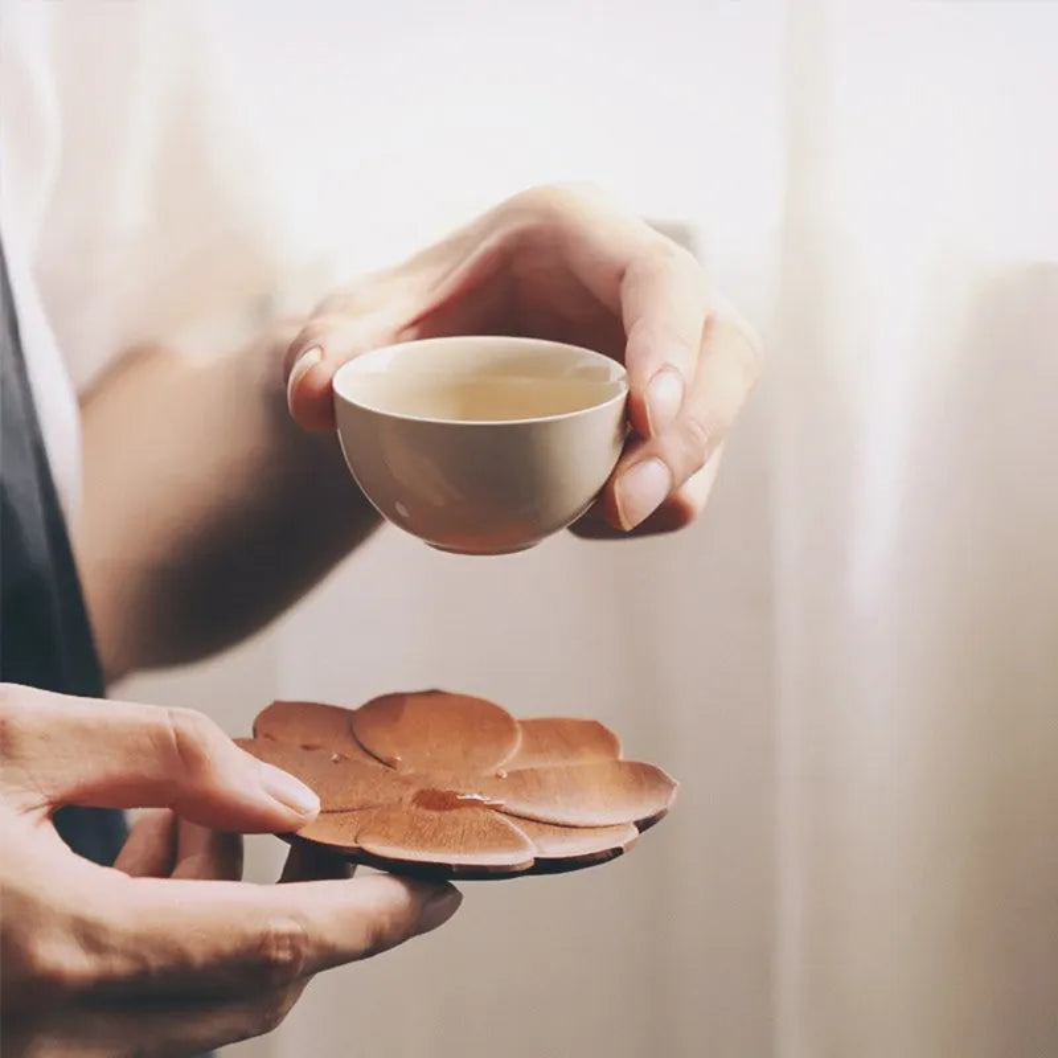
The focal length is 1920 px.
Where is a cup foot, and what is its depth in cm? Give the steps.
Pixel: (483, 549)
Edges: (425, 542), (538, 542)
Span in pixels = 538 - 425 = 113 px
Real span ~ 2.9 cm
Distance = focal length * real span / span in pixels = 1920 * 2.9 / 113 = 49.3 cm
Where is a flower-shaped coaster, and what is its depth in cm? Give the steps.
Pixel: (460, 786)
Edges: (242, 746), (667, 810)
Span in pixels = sqrt((667 - 242)**2 + (810 - 746)**2) = 430 px
Real span ~ 10.8 cm
Distance = focal length * real span / span in pixels = 1920 * 10.8 / 430 = 48.2 cm
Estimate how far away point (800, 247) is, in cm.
59.2
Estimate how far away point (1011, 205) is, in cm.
58.2
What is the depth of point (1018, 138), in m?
0.580
